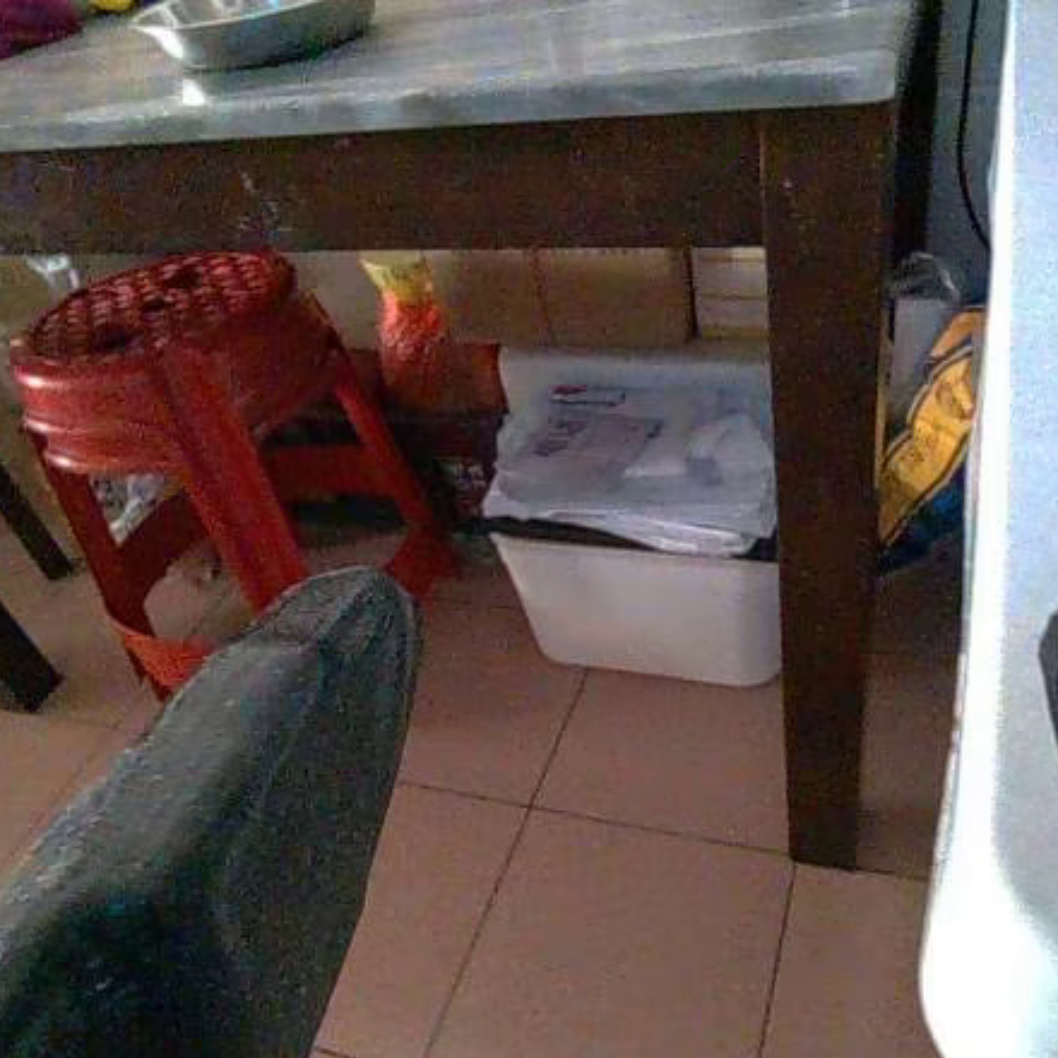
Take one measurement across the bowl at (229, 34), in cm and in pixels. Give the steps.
Real size ≈ 12.6 cm
Endpoints: (147, 34), (359, 34)
Apparent size = 359 - 147 = 212 px
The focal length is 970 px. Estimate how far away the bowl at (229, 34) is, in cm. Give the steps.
Depth = focal length * real size / apparent size = 970 * 12.6 / 212 = 57.7 cm
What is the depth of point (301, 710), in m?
0.072
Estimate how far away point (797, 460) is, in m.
0.605
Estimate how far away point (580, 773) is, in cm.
103.1
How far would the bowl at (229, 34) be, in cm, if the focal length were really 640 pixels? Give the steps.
Depth = focal length * real size / apparent size = 640 * 12.6 / 212 = 38.0 cm
